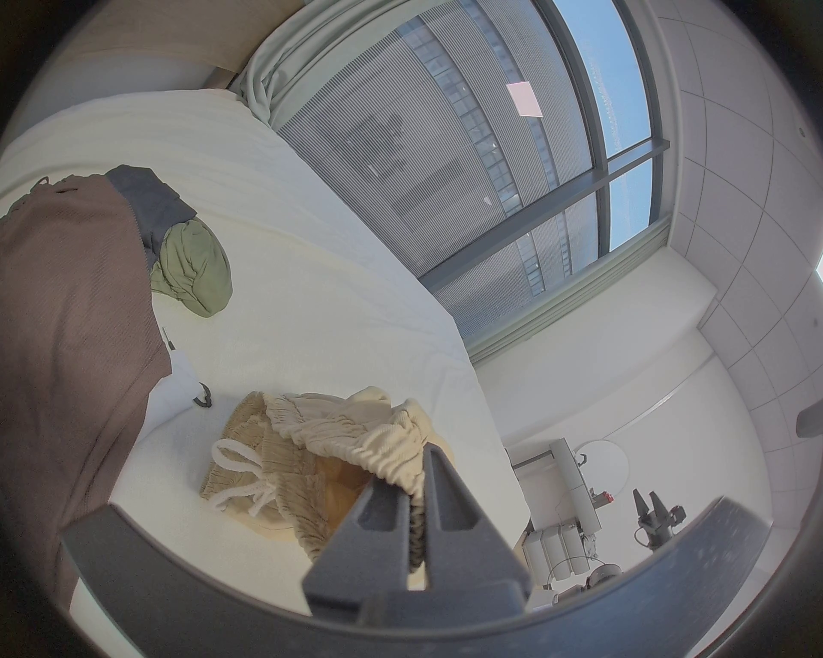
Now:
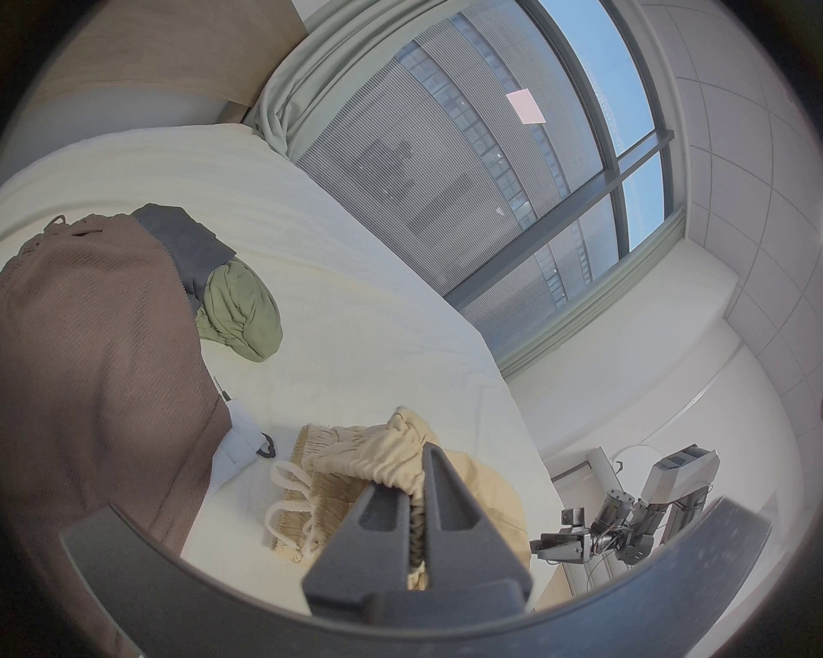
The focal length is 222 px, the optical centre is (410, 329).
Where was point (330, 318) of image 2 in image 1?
[288, 283]
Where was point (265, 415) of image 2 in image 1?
[206, 367]
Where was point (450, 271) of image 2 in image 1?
[429, 254]
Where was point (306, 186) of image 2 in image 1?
[286, 154]
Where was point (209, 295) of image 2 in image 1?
[165, 250]
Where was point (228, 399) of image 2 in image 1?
[172, 348]
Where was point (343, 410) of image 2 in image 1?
[287, 372]
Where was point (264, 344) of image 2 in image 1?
[212, 299]
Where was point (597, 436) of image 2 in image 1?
[561, 428]
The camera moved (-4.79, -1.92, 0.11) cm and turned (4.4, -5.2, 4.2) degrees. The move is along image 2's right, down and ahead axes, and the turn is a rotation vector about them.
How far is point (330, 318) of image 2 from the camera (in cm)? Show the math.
In image 1: (288, 283)
Lens distortion: too large to triangulate
Depth ~ 39.6 cm
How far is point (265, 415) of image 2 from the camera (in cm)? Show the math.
In image 1: (206, 367)
Lens distortion: too large to triangulate
Depth ~ 20.5 cm
